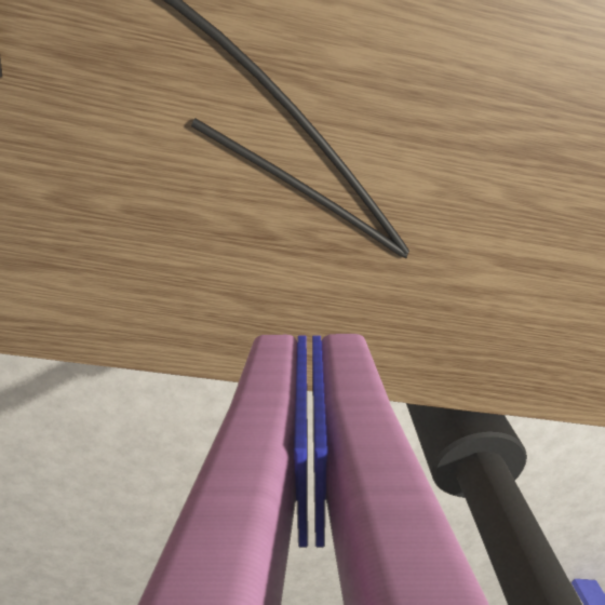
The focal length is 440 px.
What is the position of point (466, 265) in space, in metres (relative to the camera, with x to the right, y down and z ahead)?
(0.123, -0.028, 0.329)

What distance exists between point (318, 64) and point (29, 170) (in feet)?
0.645

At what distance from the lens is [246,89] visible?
0.266m

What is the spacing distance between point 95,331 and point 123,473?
152.3 cm

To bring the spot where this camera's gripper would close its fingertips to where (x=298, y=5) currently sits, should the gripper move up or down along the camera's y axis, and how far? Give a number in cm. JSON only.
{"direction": "up", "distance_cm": 18.3}

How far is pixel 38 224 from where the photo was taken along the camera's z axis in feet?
0.989

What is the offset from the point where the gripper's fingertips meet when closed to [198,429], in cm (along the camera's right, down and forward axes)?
(-37.1, 43.4, 145.9)

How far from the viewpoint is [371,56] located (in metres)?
0.260

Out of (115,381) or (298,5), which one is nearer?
(298,5)

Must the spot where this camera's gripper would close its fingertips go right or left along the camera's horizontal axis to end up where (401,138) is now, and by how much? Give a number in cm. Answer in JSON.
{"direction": "right", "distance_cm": 6.3}

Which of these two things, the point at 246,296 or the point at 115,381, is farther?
the point at 115,381

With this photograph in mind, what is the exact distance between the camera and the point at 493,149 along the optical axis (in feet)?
0.946

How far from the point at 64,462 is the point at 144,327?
5.145 ft

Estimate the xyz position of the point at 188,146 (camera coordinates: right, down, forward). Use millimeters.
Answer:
(-73, -100, 280)

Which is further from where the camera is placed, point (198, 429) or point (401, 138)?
point (198, 429)

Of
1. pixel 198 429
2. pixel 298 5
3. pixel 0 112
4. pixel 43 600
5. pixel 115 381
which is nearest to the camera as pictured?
pixel 298 5

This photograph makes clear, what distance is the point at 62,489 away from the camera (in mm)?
1670

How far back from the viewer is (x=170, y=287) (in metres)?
0.329

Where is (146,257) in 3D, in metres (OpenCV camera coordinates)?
(-0.113, -0.033, 0.316)

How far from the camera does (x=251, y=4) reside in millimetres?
245

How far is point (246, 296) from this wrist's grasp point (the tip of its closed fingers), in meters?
0.254

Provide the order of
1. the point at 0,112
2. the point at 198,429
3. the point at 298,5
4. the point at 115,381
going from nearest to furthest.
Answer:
the point at 298,5, the point at 0,112, the point at 115,381, the point at 198,429

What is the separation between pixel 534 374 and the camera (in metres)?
0.383

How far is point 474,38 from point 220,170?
6.80 inches

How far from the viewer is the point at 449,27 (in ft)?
0.833

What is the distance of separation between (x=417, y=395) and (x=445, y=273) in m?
0.121
